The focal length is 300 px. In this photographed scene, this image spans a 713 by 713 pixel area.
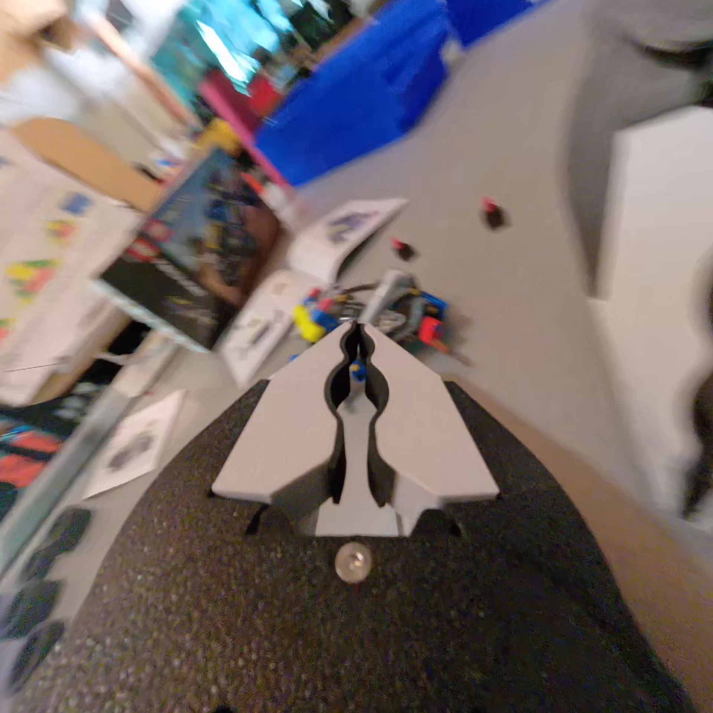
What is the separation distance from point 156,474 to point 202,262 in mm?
243

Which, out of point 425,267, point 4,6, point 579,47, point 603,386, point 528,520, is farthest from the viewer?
point 4,6

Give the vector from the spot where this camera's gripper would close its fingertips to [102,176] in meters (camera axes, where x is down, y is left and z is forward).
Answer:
(-0.229, 0.343, 0.252)

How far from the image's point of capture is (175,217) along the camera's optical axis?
346 millimetres

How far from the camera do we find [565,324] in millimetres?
159

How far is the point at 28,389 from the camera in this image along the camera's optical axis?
0.348m

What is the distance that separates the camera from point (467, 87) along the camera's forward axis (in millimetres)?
399

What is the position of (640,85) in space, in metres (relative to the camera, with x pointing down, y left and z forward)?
(-0.062, -0.065, 0.069)

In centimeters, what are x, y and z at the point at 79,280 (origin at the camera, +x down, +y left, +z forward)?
(-9.6, 35.2, 37.9)

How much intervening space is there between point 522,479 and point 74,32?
7703 mm

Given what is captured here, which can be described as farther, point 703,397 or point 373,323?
point 373,323

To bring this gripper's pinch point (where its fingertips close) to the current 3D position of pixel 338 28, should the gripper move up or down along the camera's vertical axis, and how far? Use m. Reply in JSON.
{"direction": "up", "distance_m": 2.715}

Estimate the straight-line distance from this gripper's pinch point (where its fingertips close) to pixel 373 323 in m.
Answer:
0.025

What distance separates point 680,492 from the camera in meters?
0.081

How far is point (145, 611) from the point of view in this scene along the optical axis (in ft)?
0.146

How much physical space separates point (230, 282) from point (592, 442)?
40.1cm

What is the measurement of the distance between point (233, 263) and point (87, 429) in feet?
1.321

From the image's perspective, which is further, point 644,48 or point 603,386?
point 603,386

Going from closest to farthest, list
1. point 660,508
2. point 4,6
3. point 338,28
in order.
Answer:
point 660,508, point 338,28, point 4,6

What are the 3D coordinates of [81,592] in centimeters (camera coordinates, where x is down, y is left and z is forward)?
(21.1, 24.6, 26.7)

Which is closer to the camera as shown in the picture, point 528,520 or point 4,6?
point 528,520

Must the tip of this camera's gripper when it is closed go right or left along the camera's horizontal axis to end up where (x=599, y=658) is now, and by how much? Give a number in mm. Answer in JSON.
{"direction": "right", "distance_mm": 33}

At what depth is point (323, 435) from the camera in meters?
0.078

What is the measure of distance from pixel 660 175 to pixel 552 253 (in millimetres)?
131

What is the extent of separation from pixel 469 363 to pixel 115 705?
0.576 ft

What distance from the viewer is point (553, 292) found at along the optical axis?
0.566 ft

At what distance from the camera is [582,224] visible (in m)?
0.084
